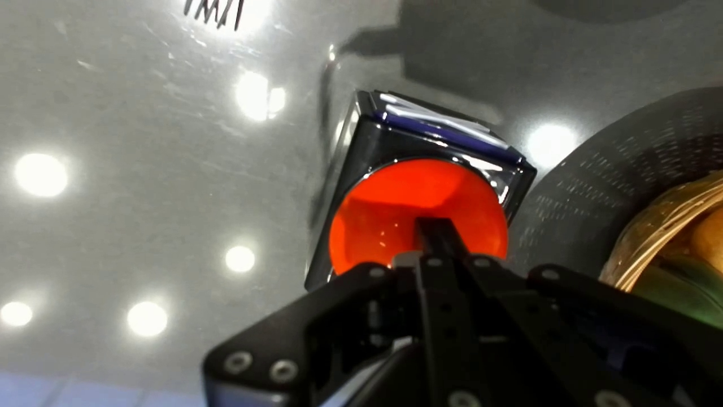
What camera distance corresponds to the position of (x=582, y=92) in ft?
0.878

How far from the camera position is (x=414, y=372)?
8.5cm

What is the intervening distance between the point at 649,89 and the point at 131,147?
13.29 inches

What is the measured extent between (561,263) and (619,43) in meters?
0.158

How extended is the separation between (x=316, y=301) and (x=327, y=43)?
0.617 feet

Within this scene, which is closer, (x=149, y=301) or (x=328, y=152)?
(x=328, y=152)

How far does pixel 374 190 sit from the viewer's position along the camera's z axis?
183 mm

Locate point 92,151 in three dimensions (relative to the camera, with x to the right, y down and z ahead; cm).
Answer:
(-17.5, -3.4, 26.9)

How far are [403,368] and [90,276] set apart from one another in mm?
304

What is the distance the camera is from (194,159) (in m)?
0.275

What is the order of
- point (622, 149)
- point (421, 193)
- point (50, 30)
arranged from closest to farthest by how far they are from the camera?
point (421, 193)
point (50, 30)
point (622, 149)

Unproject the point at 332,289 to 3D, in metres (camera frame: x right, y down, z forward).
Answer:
(-0.008, 0.023, 0.112)

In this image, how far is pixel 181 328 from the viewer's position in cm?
32.9

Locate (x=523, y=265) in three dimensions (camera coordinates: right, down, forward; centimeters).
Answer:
(12.4, 4.8, 32.0)

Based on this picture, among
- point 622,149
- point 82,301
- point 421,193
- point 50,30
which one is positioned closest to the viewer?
point 421,193

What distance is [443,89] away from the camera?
10.38 inches

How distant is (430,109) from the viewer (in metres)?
0.256

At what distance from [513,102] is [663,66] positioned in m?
0.095

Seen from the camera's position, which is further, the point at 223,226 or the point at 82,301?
the point at 82,301

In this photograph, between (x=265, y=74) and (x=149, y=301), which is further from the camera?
(x=149, y=301)

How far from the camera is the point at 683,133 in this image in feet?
0.922

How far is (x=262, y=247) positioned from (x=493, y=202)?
18.0cm

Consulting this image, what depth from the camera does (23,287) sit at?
0.308m
